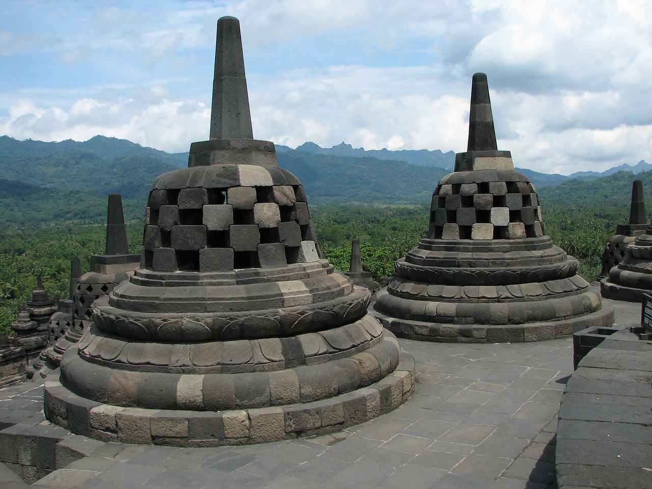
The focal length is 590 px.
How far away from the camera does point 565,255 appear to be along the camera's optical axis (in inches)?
392

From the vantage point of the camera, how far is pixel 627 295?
39.1 feet

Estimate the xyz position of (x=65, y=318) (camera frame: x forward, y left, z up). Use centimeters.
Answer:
(1305, 570, -161)

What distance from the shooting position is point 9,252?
69688 millimetres

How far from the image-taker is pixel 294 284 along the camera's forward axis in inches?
231

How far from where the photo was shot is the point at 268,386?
203 inches

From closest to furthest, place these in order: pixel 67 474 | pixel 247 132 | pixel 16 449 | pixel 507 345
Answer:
pixel 67 474
pixel 16 449
pixel 247 132
pixel 507 345

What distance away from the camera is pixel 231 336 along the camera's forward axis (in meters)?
5.41

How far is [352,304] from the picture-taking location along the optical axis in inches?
237

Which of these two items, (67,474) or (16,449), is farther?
(16,449)

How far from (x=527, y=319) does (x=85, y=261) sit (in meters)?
52.8

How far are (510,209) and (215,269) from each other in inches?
223

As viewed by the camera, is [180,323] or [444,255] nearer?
[180,323]

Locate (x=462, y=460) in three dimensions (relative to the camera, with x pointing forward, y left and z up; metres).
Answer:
(4.60, -1.06, -1.67)

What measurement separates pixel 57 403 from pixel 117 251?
5.53m

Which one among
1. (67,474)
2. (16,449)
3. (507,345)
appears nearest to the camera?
(67,474)

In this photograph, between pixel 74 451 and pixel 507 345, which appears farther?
pixel 507 345

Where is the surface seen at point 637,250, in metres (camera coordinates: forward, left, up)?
(11.92, -6.24, -0.13)

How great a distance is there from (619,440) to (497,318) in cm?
547

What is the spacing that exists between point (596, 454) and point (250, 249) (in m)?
3.63

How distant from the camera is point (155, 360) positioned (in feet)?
17.4

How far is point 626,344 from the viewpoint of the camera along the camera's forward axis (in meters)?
5.70

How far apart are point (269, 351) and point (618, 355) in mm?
3109
